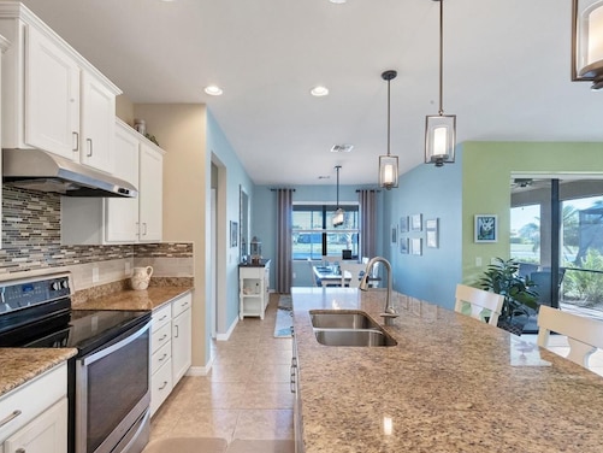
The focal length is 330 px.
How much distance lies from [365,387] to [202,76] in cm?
264

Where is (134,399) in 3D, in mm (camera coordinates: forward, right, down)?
(1917, -1021, 1052)

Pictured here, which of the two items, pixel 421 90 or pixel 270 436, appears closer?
pixel 270 436

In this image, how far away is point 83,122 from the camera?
74.7 inches

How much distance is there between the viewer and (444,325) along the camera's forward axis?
70.7 inches

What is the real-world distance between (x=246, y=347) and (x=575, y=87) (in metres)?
4.26

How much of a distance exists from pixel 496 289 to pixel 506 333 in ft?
9.84

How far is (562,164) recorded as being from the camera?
184 inches

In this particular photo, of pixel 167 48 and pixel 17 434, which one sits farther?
pixel 167 48

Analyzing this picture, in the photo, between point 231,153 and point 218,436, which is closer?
point 218,436

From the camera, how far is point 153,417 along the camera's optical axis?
2.41m

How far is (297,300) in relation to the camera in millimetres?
2461

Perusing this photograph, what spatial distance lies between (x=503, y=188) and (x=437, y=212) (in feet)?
3.26

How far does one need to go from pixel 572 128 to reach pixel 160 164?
473cm

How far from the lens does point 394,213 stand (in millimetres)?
7688

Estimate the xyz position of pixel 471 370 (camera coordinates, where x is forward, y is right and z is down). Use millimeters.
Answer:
(1172, 591, 506)

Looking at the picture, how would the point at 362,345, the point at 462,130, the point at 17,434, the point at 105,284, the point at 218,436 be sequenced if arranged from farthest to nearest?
the point at 462,130, the point at 105,284, the point at 218,436, the point at 362,345, the point at 17,434

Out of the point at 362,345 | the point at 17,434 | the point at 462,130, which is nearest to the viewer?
the point at 17,434

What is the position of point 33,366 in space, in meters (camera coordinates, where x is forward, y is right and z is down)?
(1.20, -1.04, 0.54)

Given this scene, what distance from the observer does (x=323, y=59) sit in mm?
2499

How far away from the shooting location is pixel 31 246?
6.43 feet

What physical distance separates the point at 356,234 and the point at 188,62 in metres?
6.51

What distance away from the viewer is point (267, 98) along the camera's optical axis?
10.3ft
